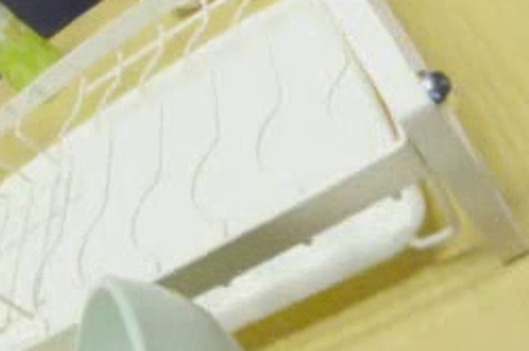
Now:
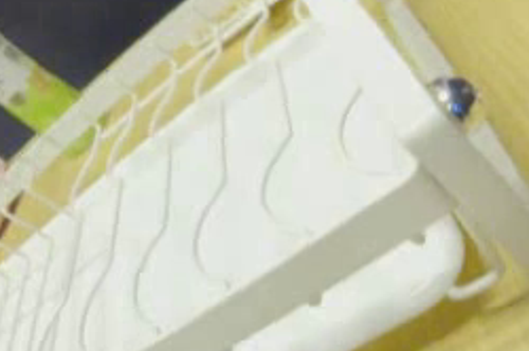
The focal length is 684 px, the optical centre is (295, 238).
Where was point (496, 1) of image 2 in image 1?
out of view
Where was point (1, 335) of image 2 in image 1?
out of view
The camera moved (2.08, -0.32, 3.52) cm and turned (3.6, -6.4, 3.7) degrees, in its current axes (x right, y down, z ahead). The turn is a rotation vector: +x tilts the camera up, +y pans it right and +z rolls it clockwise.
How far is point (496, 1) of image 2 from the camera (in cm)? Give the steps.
In image 1: out of view, so can't triangulate
Depth by eye: about 31.4 cm
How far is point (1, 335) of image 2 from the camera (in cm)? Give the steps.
In image 1: out of view, so can't triangulate
Depth by eye: about 43.5 cm
